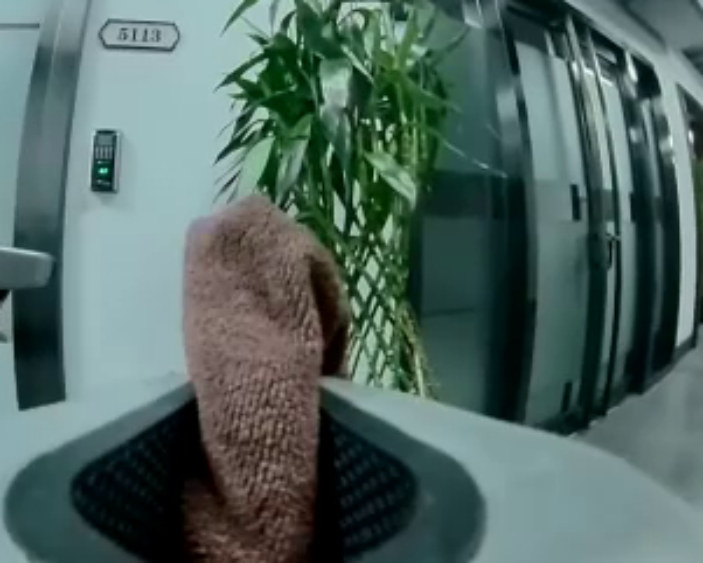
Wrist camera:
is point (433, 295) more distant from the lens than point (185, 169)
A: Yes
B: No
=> A
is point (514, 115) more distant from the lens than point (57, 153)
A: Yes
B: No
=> A
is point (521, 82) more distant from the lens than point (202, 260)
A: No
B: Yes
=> B
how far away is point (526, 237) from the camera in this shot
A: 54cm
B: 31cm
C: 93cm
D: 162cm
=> D
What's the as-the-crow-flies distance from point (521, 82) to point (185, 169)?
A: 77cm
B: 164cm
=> B
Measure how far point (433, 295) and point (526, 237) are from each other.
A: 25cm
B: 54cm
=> B
